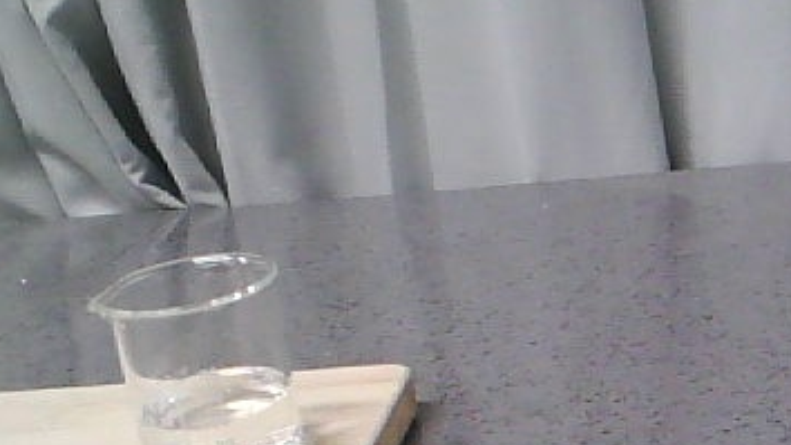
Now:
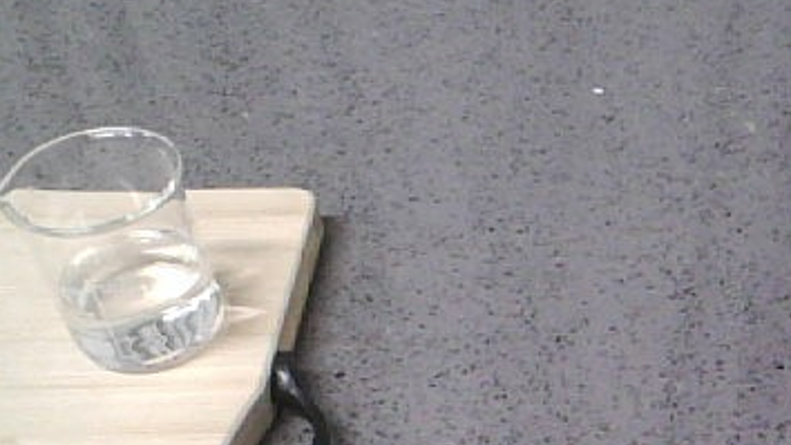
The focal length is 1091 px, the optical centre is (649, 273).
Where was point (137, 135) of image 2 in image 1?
[237, 263]
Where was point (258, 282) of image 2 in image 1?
[344, 431]
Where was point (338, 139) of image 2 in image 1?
[438, 349]
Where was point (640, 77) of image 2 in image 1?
[738, 288]
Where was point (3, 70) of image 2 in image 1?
hidden
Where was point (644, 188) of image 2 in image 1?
[747, 363]
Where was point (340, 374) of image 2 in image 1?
out of view
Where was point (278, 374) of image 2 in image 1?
out of view
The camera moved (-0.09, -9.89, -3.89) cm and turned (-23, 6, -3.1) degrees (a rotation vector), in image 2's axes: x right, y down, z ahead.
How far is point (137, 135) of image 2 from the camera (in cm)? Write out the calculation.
Same point in image 1: (237, 263)
Lens distortion: small
Corrected for the turn = (237, 263) rotated by (23, -6, 3.1) degrees = (65, -245)
Parallax in y = -245 − 135 = -380 px
Pixels from centre = -245 − 273 = -518 px
Depth = (focal length × move down − pixels from centre × move ahead) ÷ parallax = (1091 × (-9.89) − (-518) × (-3.89)) ÷ (-380) = (-10789.99 − 2015.02) ÷ (-380) = -12805.01 ÷ (-380) = 33.7 cm
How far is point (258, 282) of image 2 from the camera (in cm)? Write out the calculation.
Same point in image 1: (344, 431)
Lens distortion: small
Corrected for the turn = (344, 431) rotated by (23, -6, 3.1) degrees = (209, -39)
Parallax in y = -39 − 282 = -321 px
Pixels from centre = -39 − 273 = -312 px
Depth = (focal length × move down − pixels from centre × move ahead) ÷ parallax = (1091 × (-9.89) − (-312) × (-3.89)) ÷ (-321) = (-10789.99 − 1213.68) ÷ (-321) = -12003.67 ÷ (-321) = 37.4 cm
